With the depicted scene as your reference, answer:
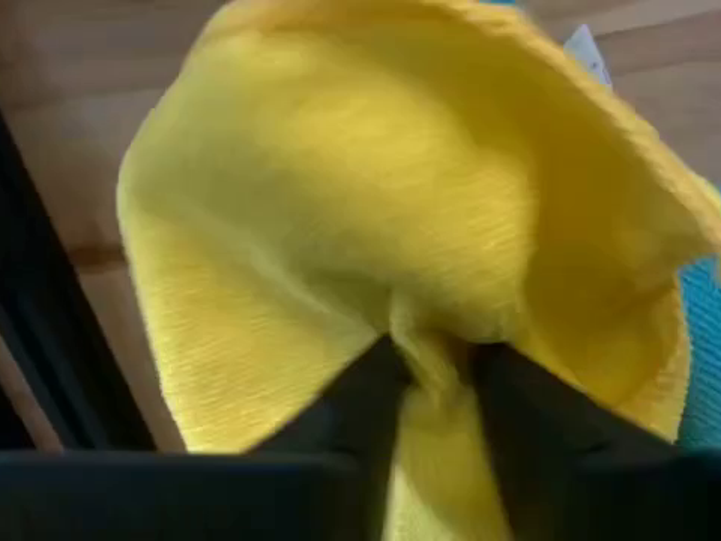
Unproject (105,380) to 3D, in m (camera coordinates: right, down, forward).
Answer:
(-0.101, 0.044, 0.200)

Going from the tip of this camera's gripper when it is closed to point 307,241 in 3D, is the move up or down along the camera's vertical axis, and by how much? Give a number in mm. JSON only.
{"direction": "up", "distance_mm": 25}

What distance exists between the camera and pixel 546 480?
6.4 cm

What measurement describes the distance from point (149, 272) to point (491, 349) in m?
0.066

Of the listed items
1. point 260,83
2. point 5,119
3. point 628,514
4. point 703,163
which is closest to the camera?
point 628,514

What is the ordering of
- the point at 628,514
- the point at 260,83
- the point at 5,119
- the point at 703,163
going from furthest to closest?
1. the point at 5,119
2. the point at 703,163
3. the point at 260,83
4. the point at 628,514

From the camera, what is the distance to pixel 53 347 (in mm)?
186

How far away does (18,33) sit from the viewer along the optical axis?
0.158 metres

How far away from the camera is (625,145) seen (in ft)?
0.262

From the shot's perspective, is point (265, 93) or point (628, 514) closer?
point (628, 514)

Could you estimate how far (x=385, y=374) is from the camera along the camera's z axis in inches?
3.23

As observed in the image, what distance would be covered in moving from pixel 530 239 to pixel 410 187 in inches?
0.95

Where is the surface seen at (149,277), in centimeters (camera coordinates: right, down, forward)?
(-3.9, 0.1, 9.3)

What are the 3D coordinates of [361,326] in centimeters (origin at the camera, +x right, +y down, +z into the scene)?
(0.0, 1.0, 9.1)

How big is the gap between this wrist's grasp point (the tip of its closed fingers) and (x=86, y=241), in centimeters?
14.4

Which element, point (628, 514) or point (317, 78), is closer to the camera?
point (628, 514)

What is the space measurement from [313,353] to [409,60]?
55 mm

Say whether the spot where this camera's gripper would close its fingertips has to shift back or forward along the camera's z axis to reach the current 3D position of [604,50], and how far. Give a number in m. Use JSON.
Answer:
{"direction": "forward", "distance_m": 0.026}

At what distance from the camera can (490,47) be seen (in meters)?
0.081

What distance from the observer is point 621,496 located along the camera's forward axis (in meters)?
0.047

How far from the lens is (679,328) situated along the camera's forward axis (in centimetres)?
8.6

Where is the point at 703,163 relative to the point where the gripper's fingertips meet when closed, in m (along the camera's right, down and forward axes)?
(0.087, -0.053, 0.033)

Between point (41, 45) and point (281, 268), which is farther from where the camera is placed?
point (41, 45)

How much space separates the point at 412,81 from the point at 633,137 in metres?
0.039

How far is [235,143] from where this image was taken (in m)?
0.081

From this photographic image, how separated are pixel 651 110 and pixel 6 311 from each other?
223mm

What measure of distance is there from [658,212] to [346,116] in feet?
0.184
